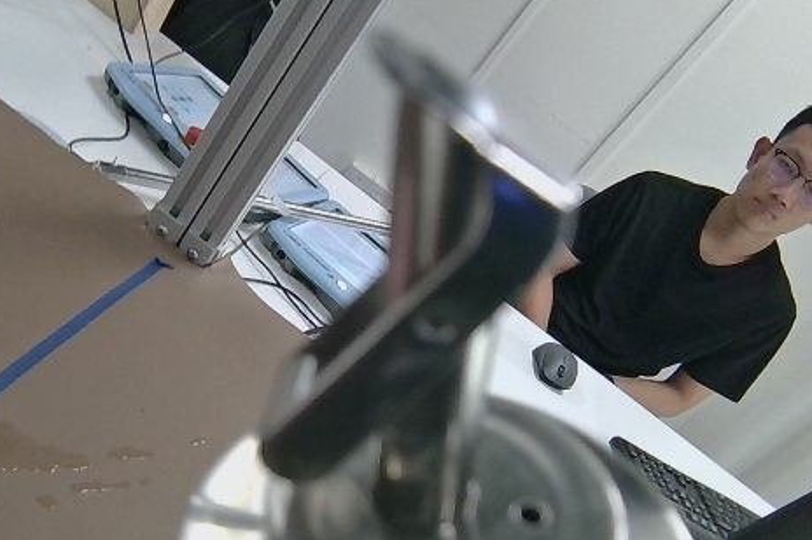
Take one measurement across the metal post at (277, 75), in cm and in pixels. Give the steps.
Physical size: about 6.1 cm
Opposite edges: (247, 57), (317, 100)
Size in pixels = sqrt((317 - 247)^2 + (100 - 57)^2) = 82 px
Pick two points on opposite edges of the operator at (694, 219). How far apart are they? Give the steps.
Physical size: about 38.3 cm
Opposite edges: (628, 176), (790, 282)
Size in pixels = sqrt((790 - 628)^2 + (282 - 176)^2) = 194 px
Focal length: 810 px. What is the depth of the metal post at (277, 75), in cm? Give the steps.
Depth = focal length * physical size / size in pixels = 810 * 6.1 / 82 = 60.3 cm
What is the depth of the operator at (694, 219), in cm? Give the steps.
Depth = focal length * physical size / size in pixels = 810 * 38.3 / 194 = 159.9 cm
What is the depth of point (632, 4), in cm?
221.0
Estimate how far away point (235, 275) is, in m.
0.716
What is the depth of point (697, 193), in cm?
166.2
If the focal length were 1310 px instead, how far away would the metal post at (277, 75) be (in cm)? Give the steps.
Depth = focal length * physical size / size in pixels = 1310 * 6.1 / 82 = 97.5 cm
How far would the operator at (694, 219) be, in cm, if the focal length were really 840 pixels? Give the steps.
Depth = focal length * physical size / size in pixels = 840 * 38.3 / 194 = 165.8 cm
